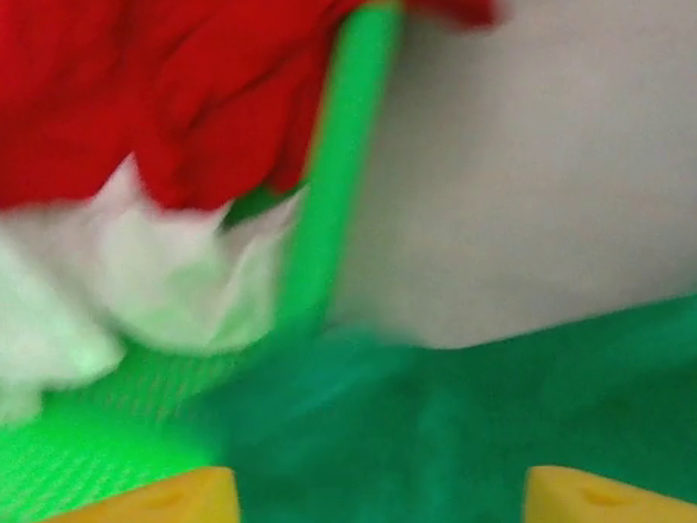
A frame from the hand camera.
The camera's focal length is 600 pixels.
<question>camera to the surface at (215, 381) distance pls</question>
<answer>around 272 mm</answer>
<question>what's the real distance the surface at (650, 243) to the surface at (229, 42)</question>
<answer>around 214 mm</answer>
<question>Need depth of the surface at (57, 295) from the camera.</question>
<answer>around 271 mm</answer>
<question>Give the depth of the surface at (229, 42) relative to the camera.</question>
<answer>around 265 mm</answer>
